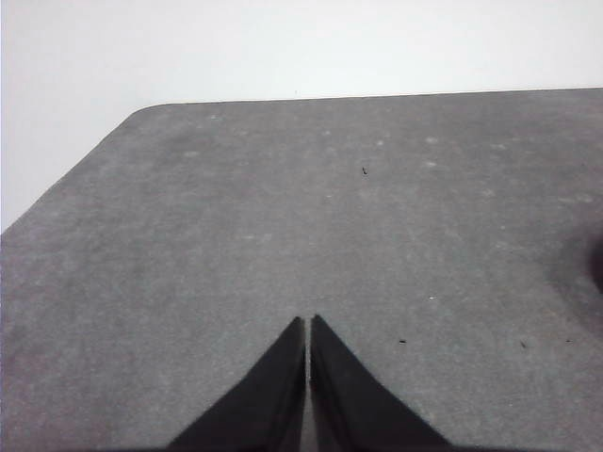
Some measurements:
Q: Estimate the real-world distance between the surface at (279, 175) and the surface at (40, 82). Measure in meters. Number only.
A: 0.467
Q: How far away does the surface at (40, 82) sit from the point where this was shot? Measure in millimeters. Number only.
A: 669
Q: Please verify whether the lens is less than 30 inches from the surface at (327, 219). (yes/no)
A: Yes
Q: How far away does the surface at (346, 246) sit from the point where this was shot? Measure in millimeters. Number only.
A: 354
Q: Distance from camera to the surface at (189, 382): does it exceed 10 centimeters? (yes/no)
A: Yes
